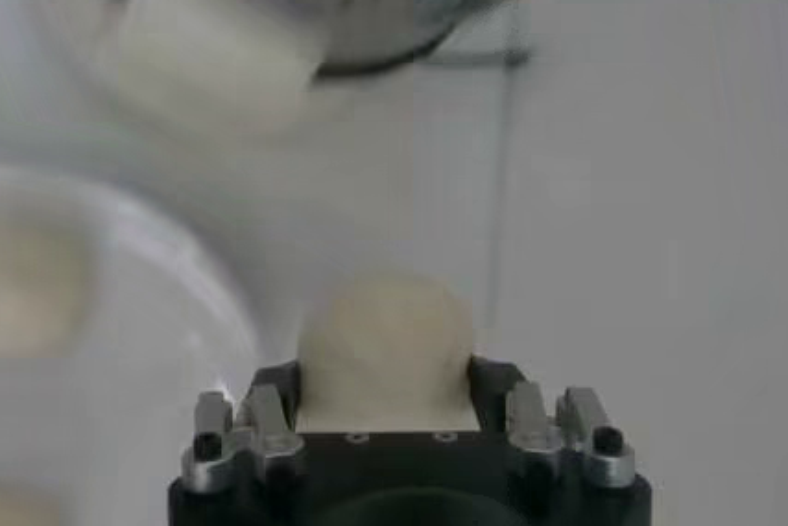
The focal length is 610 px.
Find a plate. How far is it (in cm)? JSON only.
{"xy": [69, 423], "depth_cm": 38.0}
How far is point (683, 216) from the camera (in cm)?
70.2
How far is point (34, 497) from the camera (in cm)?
36.6
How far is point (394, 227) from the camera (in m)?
0.518
